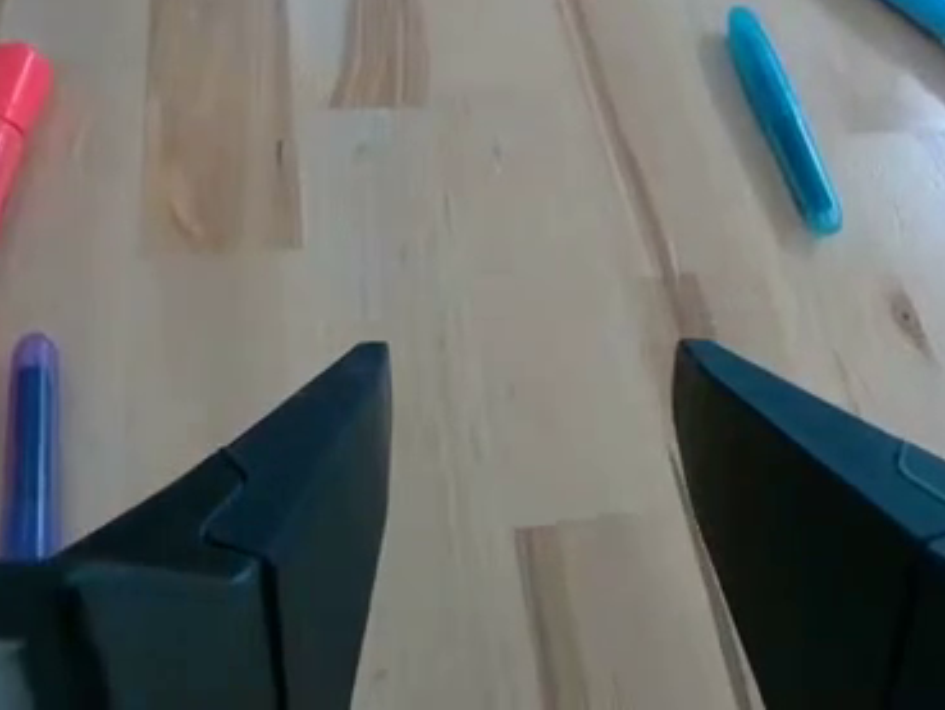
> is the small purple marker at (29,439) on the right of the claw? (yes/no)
No.
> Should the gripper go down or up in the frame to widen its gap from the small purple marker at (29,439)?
Up.
